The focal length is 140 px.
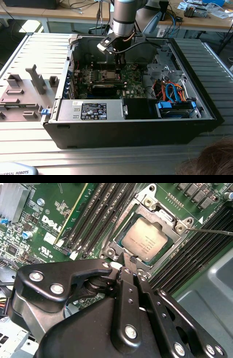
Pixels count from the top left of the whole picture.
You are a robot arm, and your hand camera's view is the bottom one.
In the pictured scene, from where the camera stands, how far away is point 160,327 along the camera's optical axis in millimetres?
73

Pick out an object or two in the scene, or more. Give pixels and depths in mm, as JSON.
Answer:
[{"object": "cpu", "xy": [144, 239], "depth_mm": 166}, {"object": "locking lever", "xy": [211, 231], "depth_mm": 128}]

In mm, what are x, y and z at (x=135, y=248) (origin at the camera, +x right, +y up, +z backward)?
(23, 26, -171)

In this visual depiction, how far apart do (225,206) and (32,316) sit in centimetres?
19.7

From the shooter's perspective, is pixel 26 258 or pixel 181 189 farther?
pixel 26 258

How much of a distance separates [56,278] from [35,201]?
0.135 meters

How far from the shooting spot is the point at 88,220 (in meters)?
0.165

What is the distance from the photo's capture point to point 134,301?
85 millimetres

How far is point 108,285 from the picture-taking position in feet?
0.374

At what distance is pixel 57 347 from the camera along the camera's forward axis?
49 millimetres

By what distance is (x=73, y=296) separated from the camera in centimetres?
10.0

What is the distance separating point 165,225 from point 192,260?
0.061 metres

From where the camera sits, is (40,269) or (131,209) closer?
(40,269)

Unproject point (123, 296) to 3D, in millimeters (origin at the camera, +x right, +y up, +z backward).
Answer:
(4, -15, -83)

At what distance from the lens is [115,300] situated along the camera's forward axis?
0.283 ft

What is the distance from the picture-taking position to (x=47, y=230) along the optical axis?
177 millimetres

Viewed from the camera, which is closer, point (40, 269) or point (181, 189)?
point (40, 269)

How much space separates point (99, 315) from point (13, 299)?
0.146 ft
